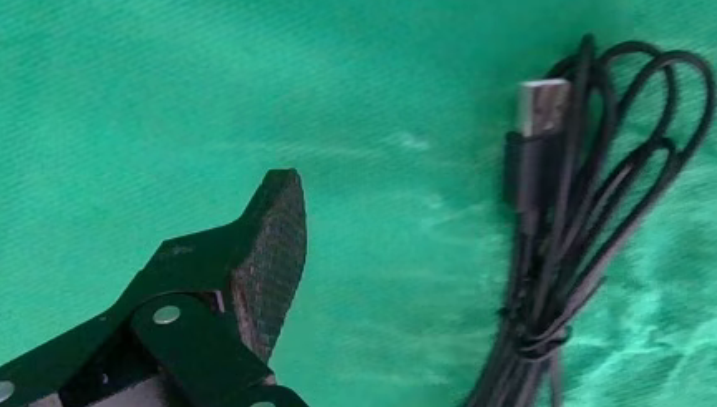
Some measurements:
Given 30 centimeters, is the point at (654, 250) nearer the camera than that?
Yes.
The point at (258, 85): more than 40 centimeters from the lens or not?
No.
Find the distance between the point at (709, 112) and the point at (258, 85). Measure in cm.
10.9 centimeters.
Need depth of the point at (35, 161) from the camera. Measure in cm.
18.3 centimeters.
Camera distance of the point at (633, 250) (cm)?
18.0 centimeters.
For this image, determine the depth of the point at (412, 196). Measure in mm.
182 millimeters.
